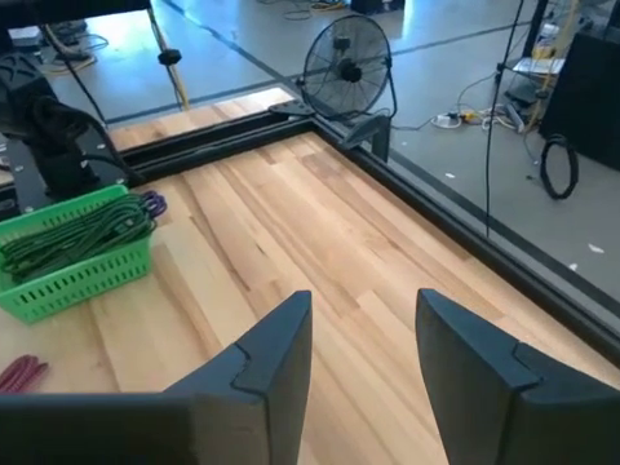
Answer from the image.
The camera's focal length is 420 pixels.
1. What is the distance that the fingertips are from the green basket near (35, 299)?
Something like 0.400 metres.
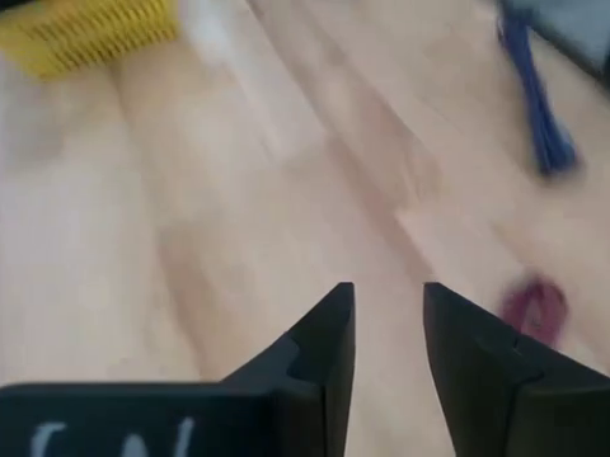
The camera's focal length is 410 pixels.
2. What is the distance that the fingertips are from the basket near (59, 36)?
Something like 0.370 metres.
